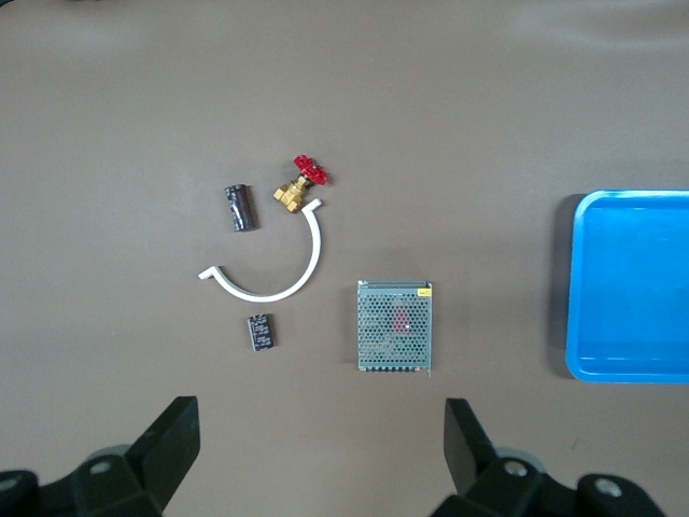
- As seen by the hand camera, should the hand move up or down to line up on the valve located at (x=291, y=194)? Answer in a sentence.
- Nudge it up.
- tcp to the valve located at (x=291, y=194) along the approach axis, how far
Tell me briefly.
- Close to 41.3 cm.
- gripper to the valve located at (x=291, y=194): go left or go right? Answer in a sentence.
- I'm going with left.
